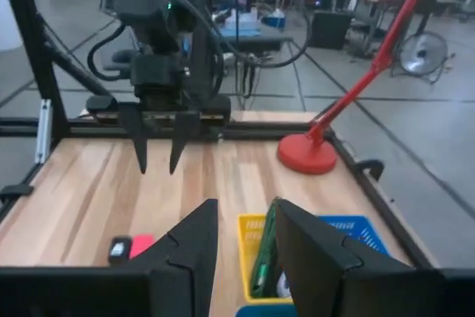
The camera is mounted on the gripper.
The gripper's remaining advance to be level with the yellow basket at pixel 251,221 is 32 cm.
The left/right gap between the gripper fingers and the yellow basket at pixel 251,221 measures 4 cm right.
